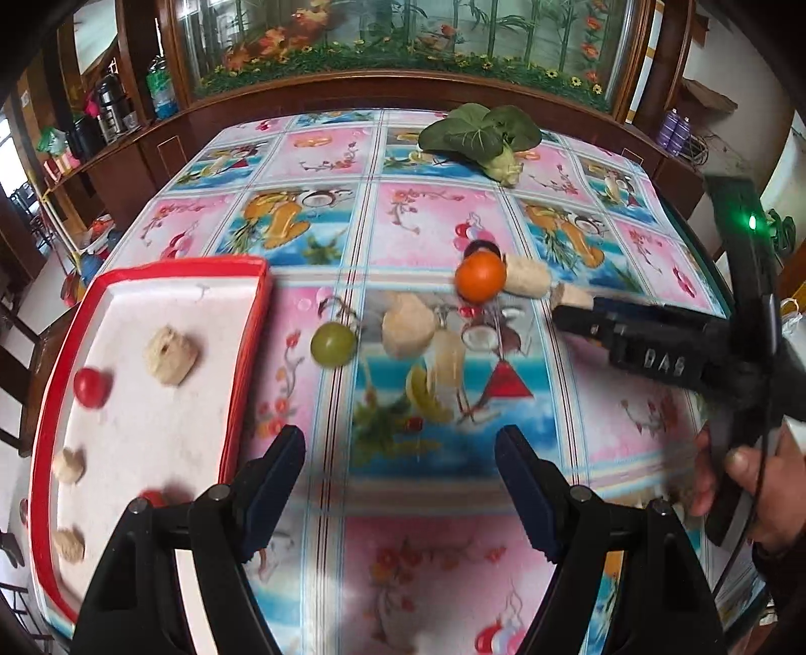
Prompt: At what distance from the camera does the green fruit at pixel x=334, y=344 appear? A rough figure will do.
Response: Close to 17 cm.

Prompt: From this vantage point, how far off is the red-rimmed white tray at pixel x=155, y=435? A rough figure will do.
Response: I'd say 15 cm.

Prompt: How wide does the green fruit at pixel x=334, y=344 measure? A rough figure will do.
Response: roughly 3 cm

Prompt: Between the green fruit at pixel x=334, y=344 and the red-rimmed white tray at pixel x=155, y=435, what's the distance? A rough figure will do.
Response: Looks like 14 cm.

